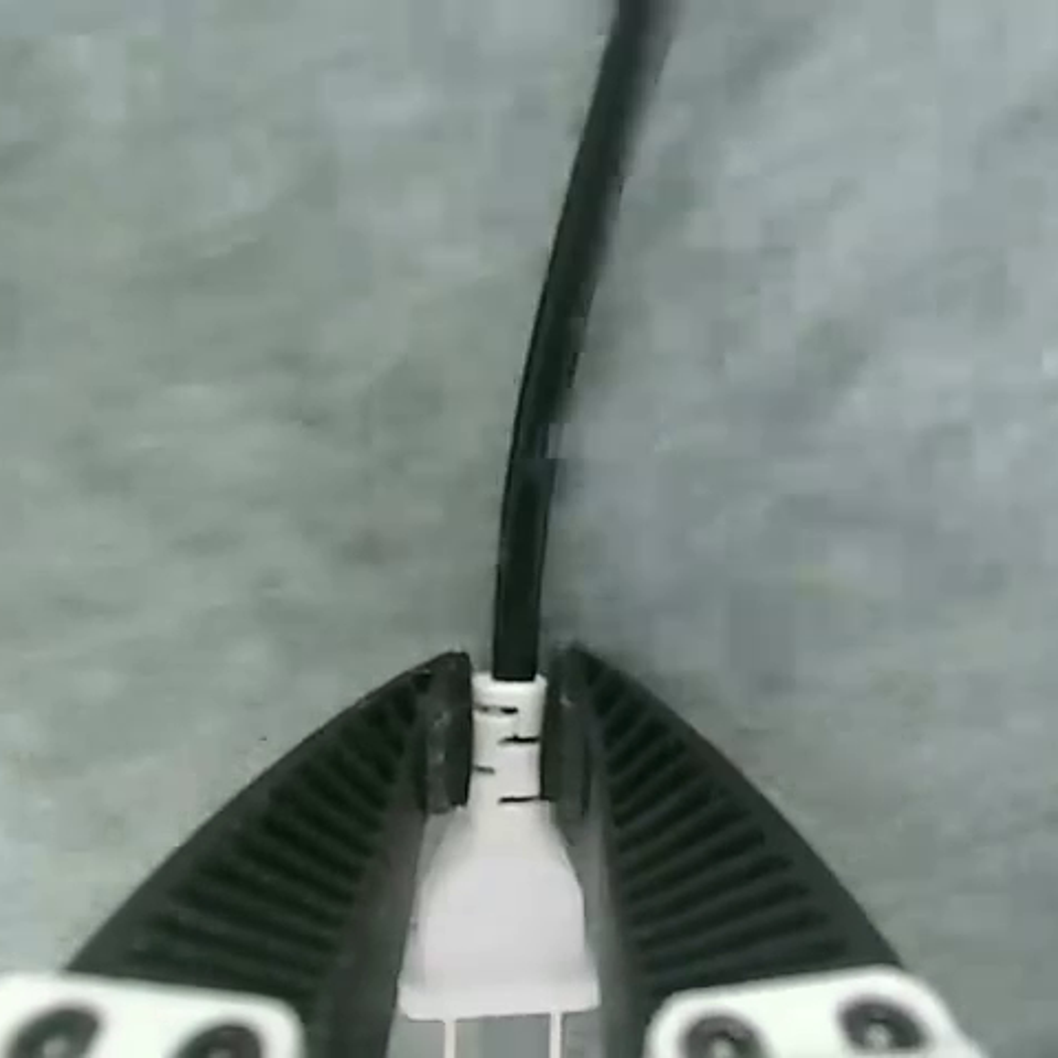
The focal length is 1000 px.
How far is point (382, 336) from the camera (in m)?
0.113
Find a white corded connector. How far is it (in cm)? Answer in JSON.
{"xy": [497, 946], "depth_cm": 12.0}
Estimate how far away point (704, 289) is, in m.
0.104
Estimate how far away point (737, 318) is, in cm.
10.5
